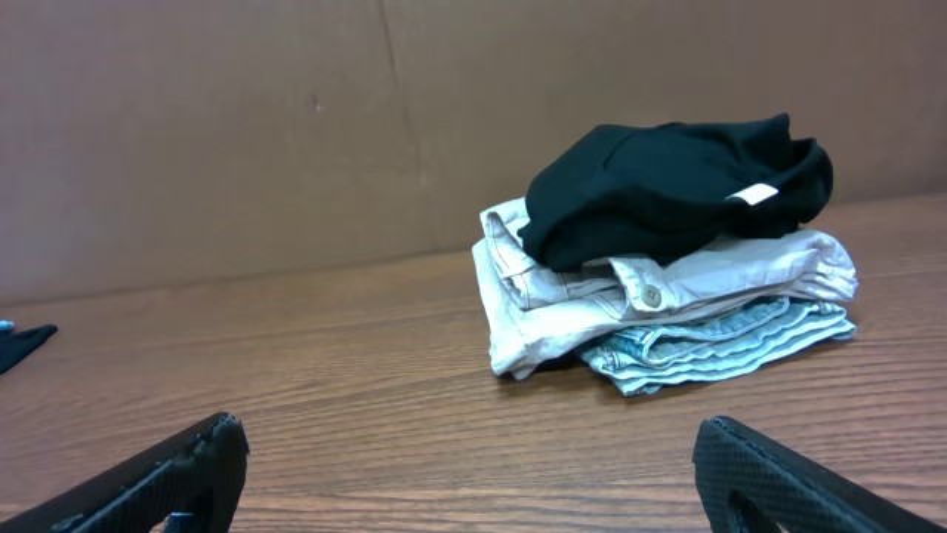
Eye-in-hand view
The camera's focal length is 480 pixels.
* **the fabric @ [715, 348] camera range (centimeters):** 35.3
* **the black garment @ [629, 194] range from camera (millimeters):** 330
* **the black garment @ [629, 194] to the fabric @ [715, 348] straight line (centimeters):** 13.4
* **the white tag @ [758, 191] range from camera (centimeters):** 32.6
